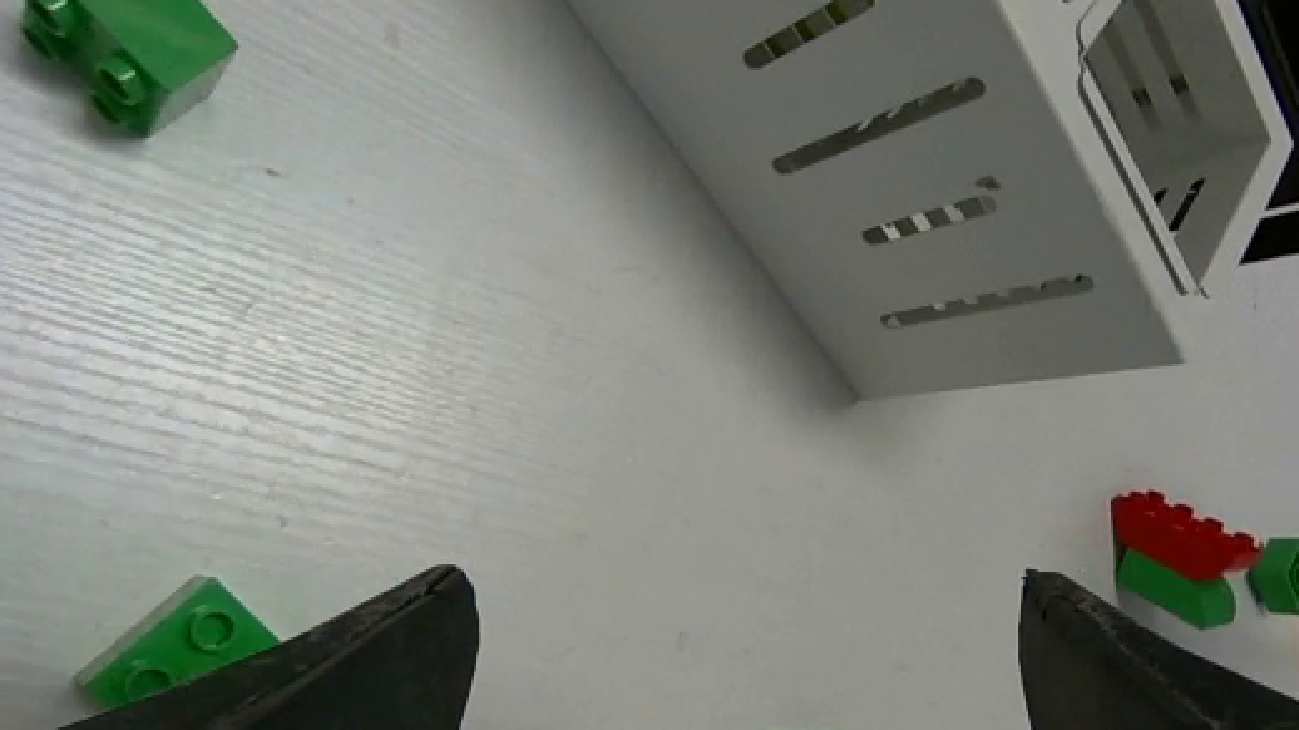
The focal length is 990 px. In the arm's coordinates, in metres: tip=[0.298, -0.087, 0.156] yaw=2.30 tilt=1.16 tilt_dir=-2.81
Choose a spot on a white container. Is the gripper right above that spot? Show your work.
White container: pixel (974, 101)
Where the gripper would land: (392, 595)
Offset right in the image ≈ 0.101 m
Offset up in the image ≈ 0.126 m
Image right, in the arm's axes = (cos(yaw), sin(yaw)) = (cos(2.30), sin(2.30)) = (-0.666, 0.746)
Image up, in the arm's axes = (-sin(yaw), cos(yaw)) = (-0.746, -0.666)
Move = offset right × image right + offset up × image up = 0.101 × (-0.666, 0.746) + 0.126 × (-0.746, -0.666) = (-0.161, -0.009) m
Target = tip + move = (0.298, -0.087) + (-0.161, -0.009) = (0.137, -0.096) m
Length of the move = √((-0.161)² + (-0.009)²) = 0.161 m
Lined up (within 0.02 m)? 0.161 ≥ 0.02, so no
